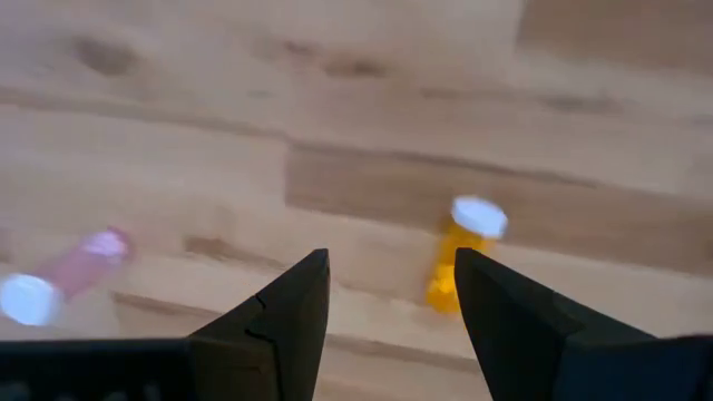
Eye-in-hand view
Question: Would the white cap near (479, 216) have to move rightward in the image to sit directly above or below the white-capped pink bottle near (36, 293)?
Answer: no

Question: Scanning the photo bottom row first and moving up, which gets encountered earlier, the white-capped pink bottle near (36, 293) or the white cap near (479, 216)?
Answer: the white-capped pink bottle

Question: If someone accidentally deleted half the image and the white cap near (479, 216) survived, which half went, right or left?
Answer: left

Question: To keep clear of the white-capped pink bottle near (36, 293), should the operator jog the gripper to the right or left, as seen in the camera image?
Answer: right

Question: With y measured upward from the image's bottom edge, is the y of the white cap near (479, 216) less than the y of the white-capped pink bottle near (36, 293)?
Answer: no

